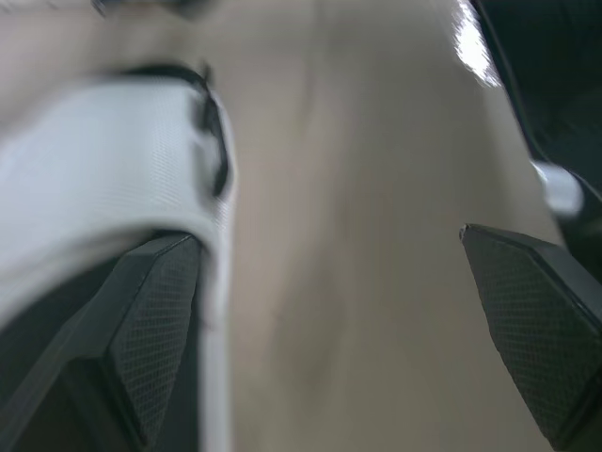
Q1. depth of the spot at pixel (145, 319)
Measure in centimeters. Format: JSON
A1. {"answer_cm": 6.5}

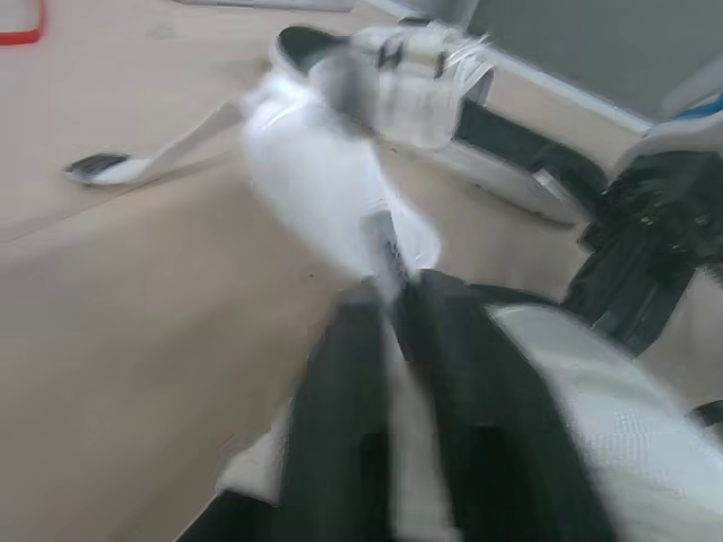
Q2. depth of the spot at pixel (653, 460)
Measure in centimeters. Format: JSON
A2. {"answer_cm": 7.7}

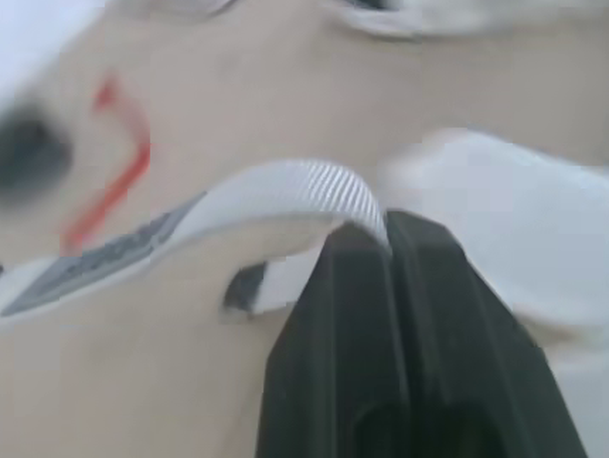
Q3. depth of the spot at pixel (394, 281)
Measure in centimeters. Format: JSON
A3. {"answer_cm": 7.2}

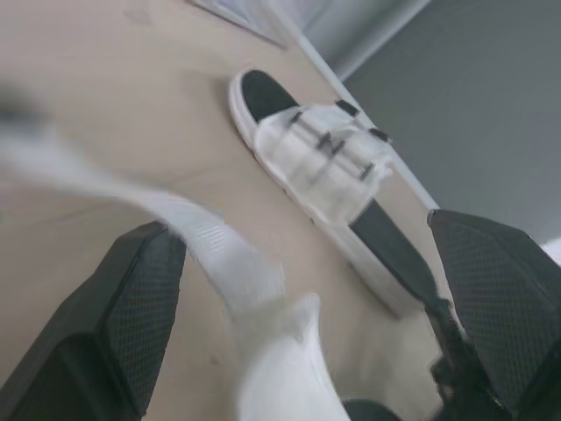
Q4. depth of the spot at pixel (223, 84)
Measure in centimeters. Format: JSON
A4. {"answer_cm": 31.2}

